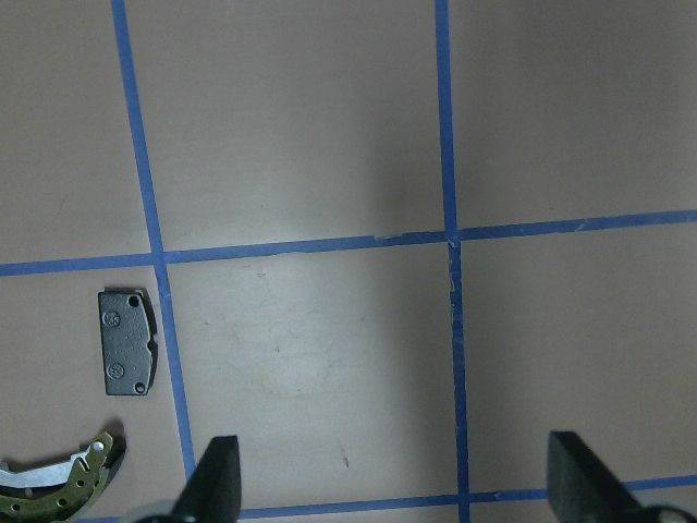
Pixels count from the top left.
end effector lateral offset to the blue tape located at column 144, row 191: 0.180 meters left
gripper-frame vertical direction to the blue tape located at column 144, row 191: up
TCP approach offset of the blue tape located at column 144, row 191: 0.253 meters
